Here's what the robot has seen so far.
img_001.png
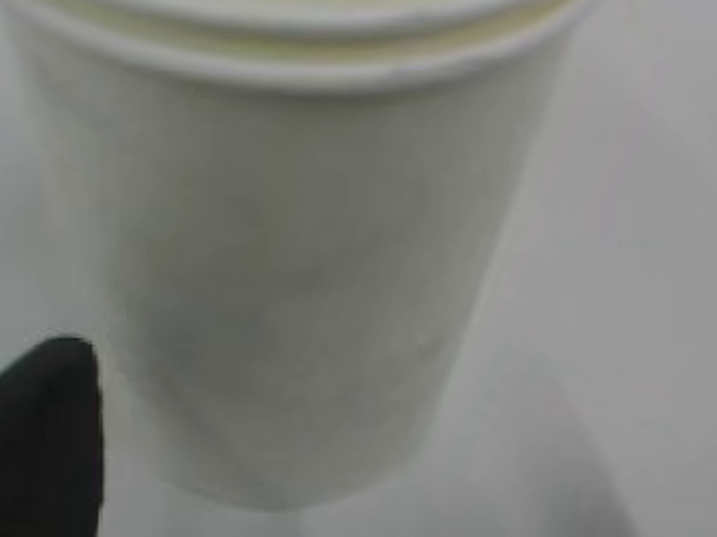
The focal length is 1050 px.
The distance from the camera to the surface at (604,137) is 223 millimetres.
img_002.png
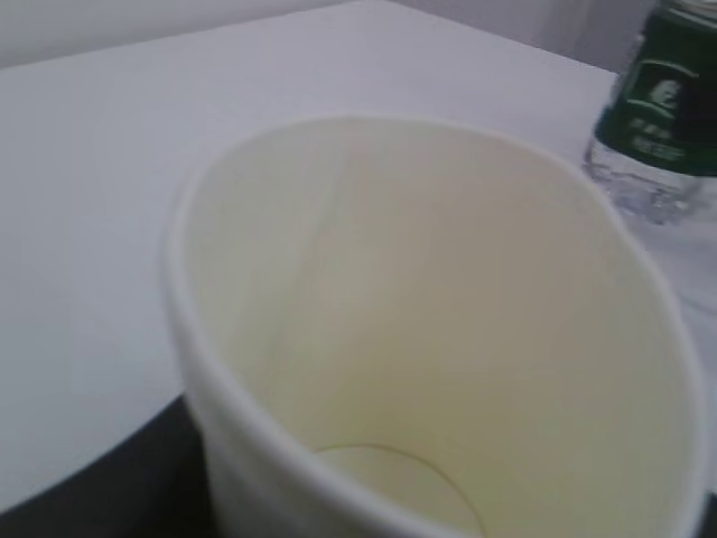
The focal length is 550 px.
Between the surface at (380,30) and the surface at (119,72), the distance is 295 millimetres.
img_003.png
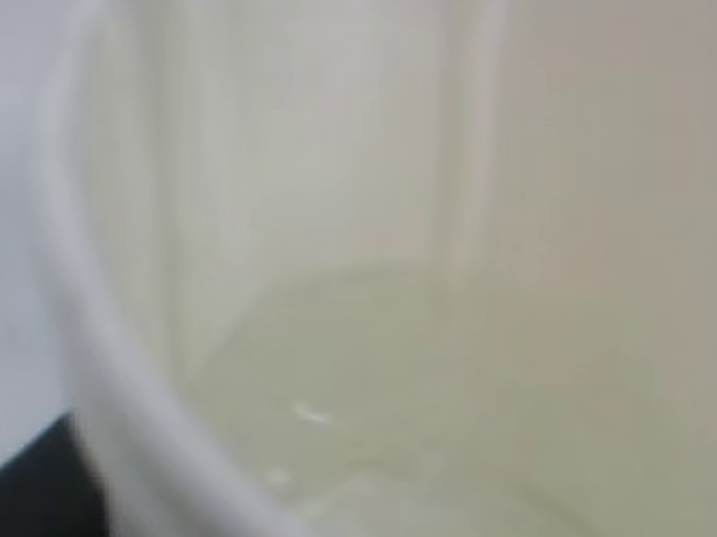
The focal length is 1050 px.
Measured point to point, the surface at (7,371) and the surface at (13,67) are 114 millimetres apart.
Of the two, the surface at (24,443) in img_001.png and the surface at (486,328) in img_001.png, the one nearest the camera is the surface at (24,443) in img_001.png.
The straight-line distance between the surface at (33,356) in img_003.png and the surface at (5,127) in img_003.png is 83 millimetres.
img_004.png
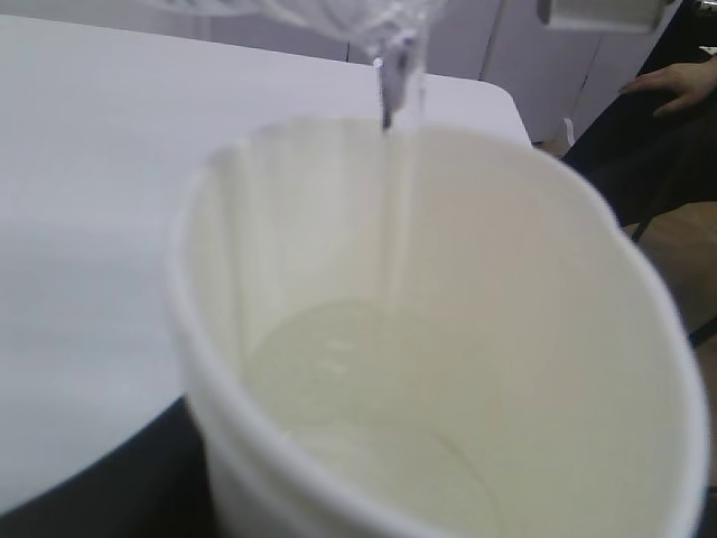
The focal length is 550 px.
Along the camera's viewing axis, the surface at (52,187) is 316 millimetres out.
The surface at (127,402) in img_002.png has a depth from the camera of 195 millimetres.
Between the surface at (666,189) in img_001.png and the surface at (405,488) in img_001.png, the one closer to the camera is the surface at (405,488) in img_001.png.
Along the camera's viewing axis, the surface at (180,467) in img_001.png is 154 millimetres out.
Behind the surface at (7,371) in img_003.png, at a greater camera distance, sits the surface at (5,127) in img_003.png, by 56 millimetres.
